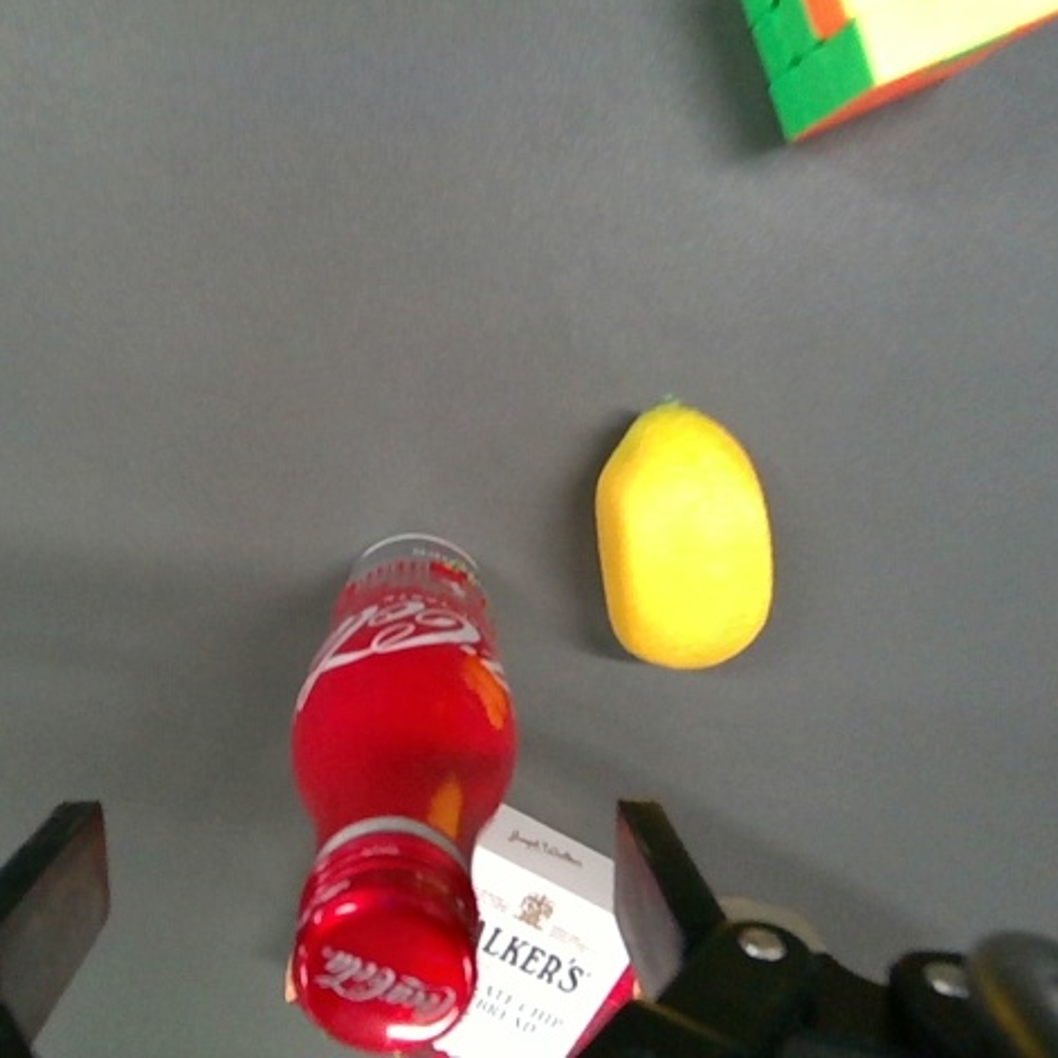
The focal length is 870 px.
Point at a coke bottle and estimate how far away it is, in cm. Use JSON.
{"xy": [403, 737], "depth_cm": 17.6}
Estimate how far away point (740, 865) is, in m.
0.320
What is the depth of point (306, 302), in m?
0.287
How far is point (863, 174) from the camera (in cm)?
27.8
